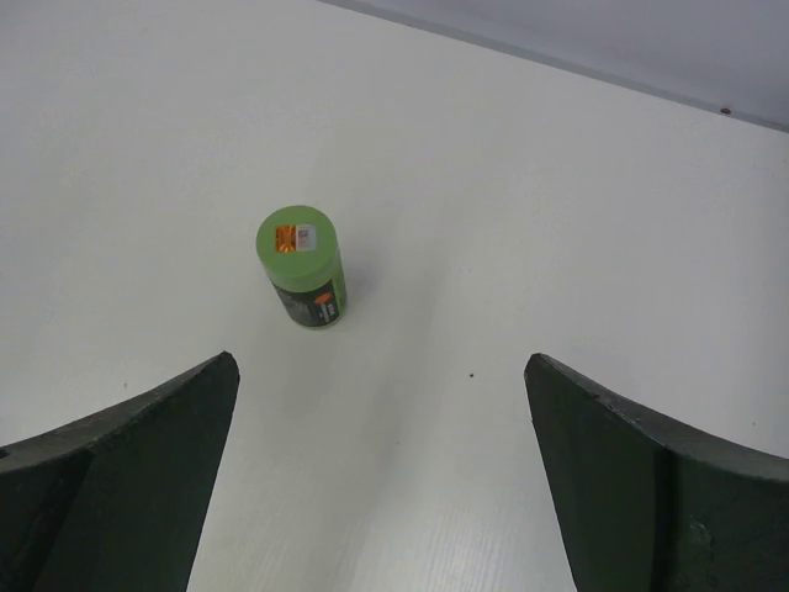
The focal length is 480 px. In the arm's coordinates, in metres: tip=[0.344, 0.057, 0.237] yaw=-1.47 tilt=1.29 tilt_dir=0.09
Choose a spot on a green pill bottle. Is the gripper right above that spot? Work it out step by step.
Green pill bottle: at (297, 237)
Where the gripper would land: (375, 452)
Error right in the image ≈ -0.051 m
Error up in the image ≈ 0.113 m
Image right, in the arm's axes = (cos(yaw), sin(yaw)) = (cos(-1.47), sin(-1.47)) = (0.101, -0.995)
Image up, in the arm's axes = (-sin(yaw), cos(yaw)) = (0.995, 0.101)
Move = error right * image right + error up * image up = -0.051 * (0.101, -0.995) + 0.113 * (0.995, 0.101) = (0.107, 0.062) m
Goal = tip + move = (0.344, 0.057) + (0.107, 0.062) = (0.451, 0.119) m
Length of the move = sqrt(0.107^2 + 0.062^2) = 0.124 m
Lined up (within 0.02 m)? 0.124 >= 0.02, so no
